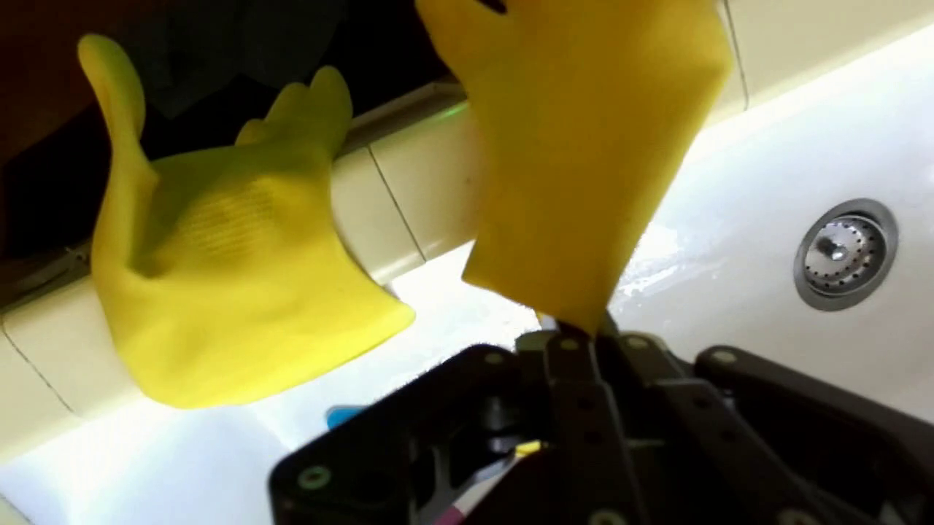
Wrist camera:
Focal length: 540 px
Operator: Would the bright yellow rubber glove at (x=244, y=307) need a longer hook than the round metal drain at (x=844, y=257) to pull it in to the camera? Return JSON.
Robot: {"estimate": "no"}
Operator: Would sliding the round metal drain at (x=844, y=257) a little leftward in the image bring it nearer to the bright yellow rubber glove at (x=244, y=307)? Return JSON.
Robot: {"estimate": "yes"}
Operator: Suppose the image were accidentally flipped horizontally. Would the bright yellow rubber glove at (x=244, y=307) then show up to the right or left of the round metal drain at (x=844, y=257)? Return JSON.
Robot: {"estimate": "right"}
